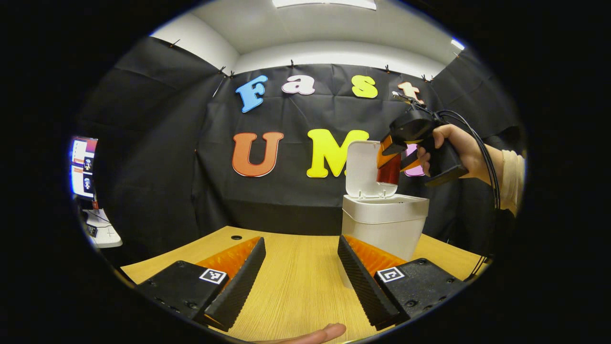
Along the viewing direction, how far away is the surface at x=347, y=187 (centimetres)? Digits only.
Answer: 43.3
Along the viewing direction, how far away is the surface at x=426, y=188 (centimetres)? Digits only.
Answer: 69.0
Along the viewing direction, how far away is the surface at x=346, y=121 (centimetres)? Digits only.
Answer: 78.0
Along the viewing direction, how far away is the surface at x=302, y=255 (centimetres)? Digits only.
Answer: 48.9
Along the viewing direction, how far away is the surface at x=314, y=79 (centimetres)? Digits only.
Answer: 81.6
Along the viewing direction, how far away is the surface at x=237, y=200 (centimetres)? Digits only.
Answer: 74.0
